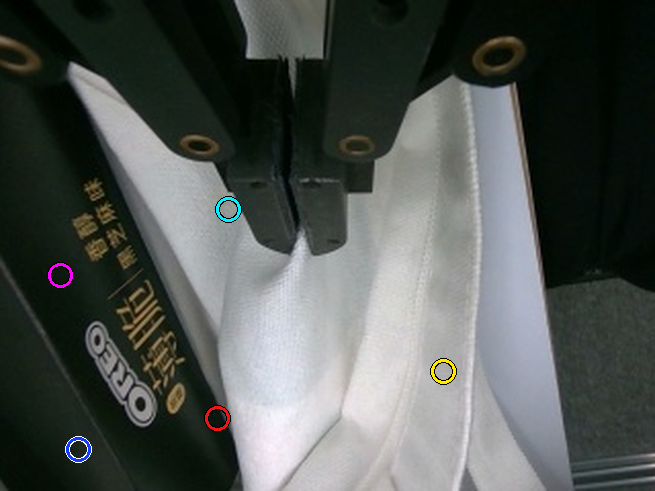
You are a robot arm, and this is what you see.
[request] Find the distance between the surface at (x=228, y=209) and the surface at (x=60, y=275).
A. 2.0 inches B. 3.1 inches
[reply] A
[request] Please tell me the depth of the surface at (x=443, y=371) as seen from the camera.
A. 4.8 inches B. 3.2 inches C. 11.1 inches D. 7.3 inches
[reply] A
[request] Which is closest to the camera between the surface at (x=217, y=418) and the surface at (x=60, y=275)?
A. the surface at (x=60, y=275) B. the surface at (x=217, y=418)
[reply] A
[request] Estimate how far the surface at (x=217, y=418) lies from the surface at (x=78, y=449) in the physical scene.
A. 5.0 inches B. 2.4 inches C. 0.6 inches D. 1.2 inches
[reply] B
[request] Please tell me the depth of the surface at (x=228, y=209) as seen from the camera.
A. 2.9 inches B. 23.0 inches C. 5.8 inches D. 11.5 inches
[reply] C
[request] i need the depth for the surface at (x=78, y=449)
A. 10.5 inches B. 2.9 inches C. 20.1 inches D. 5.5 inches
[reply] D
